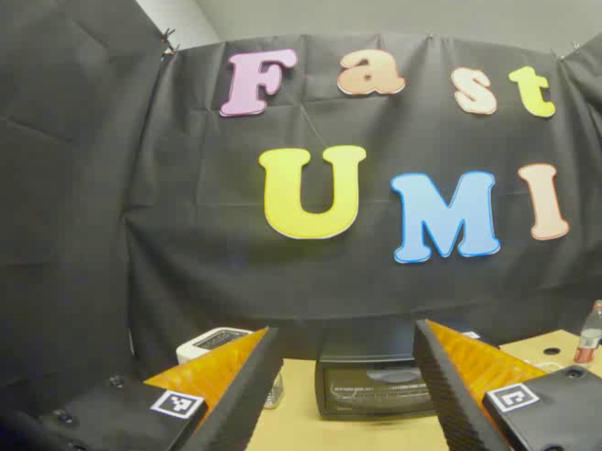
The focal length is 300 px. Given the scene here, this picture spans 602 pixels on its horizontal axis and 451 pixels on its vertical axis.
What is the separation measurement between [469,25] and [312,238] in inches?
84.70

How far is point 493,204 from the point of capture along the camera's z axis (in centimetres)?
83.3

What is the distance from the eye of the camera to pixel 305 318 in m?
0.87

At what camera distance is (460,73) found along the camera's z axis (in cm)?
91.6

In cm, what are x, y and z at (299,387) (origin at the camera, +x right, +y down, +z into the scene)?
(-2.1, 50.3, 69.1)

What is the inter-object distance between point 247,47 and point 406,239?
45.02 inches

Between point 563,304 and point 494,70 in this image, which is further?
point 494,70

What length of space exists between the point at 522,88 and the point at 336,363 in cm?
134.8

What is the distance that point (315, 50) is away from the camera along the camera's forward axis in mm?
1032

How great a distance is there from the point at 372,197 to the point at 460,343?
2.663ft

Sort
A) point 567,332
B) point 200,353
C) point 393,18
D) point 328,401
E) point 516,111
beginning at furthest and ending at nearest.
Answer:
point 393,18, point 516,111, point 567,332, point 200,353, point 328,401

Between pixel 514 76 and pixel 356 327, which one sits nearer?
pixel 356 327

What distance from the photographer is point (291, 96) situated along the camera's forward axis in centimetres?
100.9

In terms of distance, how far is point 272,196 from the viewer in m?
0.93

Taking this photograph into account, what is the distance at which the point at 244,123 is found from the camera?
1.00m

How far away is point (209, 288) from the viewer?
912mm

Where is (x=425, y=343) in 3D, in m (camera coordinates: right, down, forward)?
(0.059, 0.068, 0.125)

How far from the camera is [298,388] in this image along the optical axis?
2.224 ft

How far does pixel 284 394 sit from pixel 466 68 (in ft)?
4.81

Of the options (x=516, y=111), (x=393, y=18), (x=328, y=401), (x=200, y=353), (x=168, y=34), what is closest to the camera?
(x=328, y=401)

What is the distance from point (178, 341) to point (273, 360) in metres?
0.95

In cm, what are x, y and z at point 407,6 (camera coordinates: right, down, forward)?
(72.3, -179.0, 145.5)
